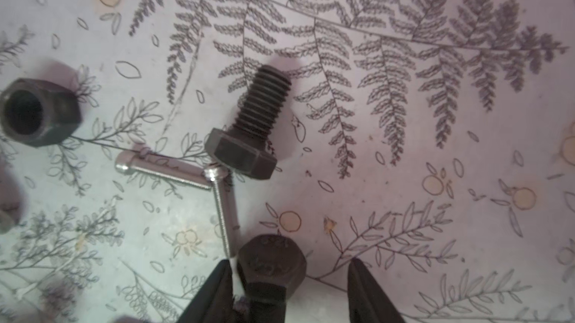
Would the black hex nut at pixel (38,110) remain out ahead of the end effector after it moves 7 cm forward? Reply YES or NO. NO
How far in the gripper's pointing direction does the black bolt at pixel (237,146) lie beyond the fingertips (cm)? 0.6
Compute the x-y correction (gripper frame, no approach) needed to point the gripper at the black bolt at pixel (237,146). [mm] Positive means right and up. [-17, 49]
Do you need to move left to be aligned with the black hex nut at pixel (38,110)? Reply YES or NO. YES
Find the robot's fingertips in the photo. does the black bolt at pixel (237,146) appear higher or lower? higher
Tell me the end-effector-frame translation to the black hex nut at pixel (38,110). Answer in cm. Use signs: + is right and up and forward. [-9.8, 5.1, 2.8]
